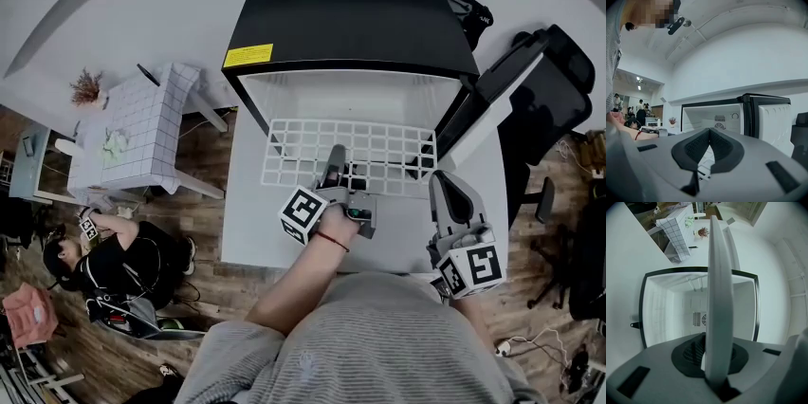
<question>Tell me which of pixel (662, 129) and pixel (719, 80) sits nearer to the lens. Use a full sentence.</question>
<answer>Checking pixel (662, 129) against pixel (719, 80), the one with less depth is pixel (662, 129).</answer>
<question>How much distance separates the camera from pixel (694, 82)? Use a full sentence.</question>
<answer>The camera sees pixel (694, 82) at a depth of 1213 mm.</answer>
<question>how far apart pixel (761, 70) and pixel (667, 128)
Use a full sentence.</question>
<answer>Going straight from pixel (761, 70) to pixel (667, 128) covers 2615 mm.</answer>
<question>pixel (667, 128) vs pixel (761, 70), which is further away
Use a full sentence.</question>
<answer>Ranking pixel (667, 128) and pixel (761, 70) by depth, the farther comes out as pixel (667, 128).</answer>
<question>If I drew a straight line from pixel (719, 80) to pixel (694, 82), how long would it be? Use a full sentence.</question>
<answer>As the crow flies, pixel (719, 80) to pixel (694, 82) is 571 mm.</answer>
<question>Which one's further back, pixel (708, 56) or pixel (674, 95)? Use a full sentence.</question>
<answer>When pixel (708, 56) and pixel (674, 95) are compared by camera distance, the farther is pixel (674, 95).</answer>
